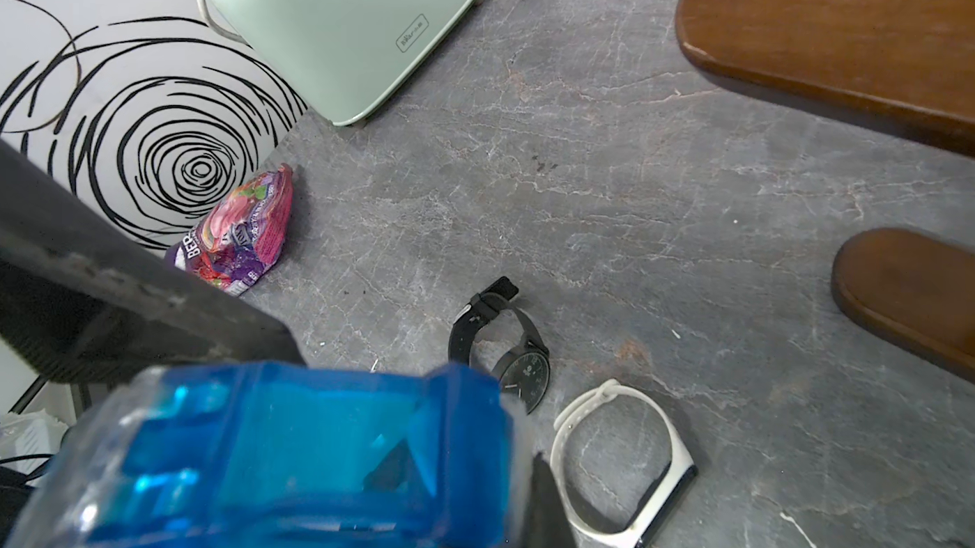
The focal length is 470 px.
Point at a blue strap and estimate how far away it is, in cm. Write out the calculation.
Pixel: (297, 452)
Endpoints: (31, 500), (514, 500)
Span in pixels = 514 - 31 = 483 px
Actual span ≈ 6.4 cm
Distance from the camera = focal length × actual span / span in pixels = 470 × 6.4 / 483 = 6.2 cm
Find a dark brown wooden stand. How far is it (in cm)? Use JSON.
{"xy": [937, 17], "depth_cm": 11.4}
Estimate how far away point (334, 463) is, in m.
0.065
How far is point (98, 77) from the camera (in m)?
0.478
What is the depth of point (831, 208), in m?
0.251
